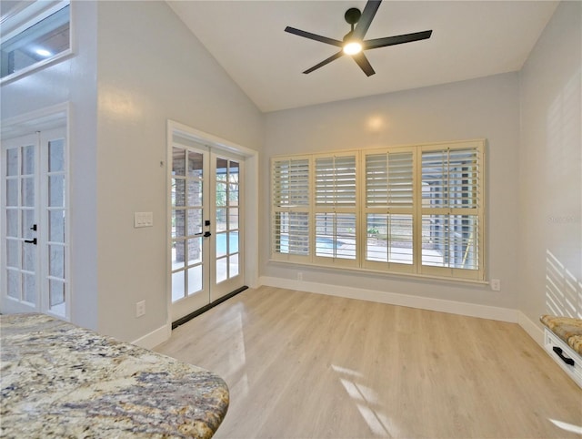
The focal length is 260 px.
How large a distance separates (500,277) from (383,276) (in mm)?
1246

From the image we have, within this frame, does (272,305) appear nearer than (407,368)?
No

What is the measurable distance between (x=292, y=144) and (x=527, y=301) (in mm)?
3348

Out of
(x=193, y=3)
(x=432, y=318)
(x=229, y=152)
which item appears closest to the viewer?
(x=193, y=3)

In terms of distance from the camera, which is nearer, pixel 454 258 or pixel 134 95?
pixel 134 95

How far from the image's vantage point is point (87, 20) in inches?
79.0

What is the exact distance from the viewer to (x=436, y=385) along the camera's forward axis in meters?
1.87

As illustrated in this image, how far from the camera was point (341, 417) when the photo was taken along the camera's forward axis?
5.25ft

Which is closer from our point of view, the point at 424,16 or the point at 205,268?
the point at 424,16

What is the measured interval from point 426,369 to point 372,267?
1533 mm

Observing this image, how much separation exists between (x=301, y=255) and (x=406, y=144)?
2.06 metres

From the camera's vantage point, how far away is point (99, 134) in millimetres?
1969

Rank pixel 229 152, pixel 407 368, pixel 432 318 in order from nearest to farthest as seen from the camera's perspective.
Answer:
1. pixel 407 368
2. pixel 432 318
3. pixel 229 152

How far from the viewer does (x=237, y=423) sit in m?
1.55

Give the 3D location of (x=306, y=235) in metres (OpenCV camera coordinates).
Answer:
(0.23, 0.23, 3.86)

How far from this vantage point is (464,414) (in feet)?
5.28

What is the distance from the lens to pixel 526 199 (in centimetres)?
269

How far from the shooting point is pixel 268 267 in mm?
4113

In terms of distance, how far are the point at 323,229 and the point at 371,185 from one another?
2.96 feet

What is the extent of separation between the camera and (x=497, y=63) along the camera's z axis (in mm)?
2758

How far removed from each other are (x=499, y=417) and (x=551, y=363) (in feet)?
3.25

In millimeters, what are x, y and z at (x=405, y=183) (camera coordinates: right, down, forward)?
(1425, -448, 3268)

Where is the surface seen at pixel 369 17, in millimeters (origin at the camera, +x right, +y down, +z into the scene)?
(548, -1404, 1824)
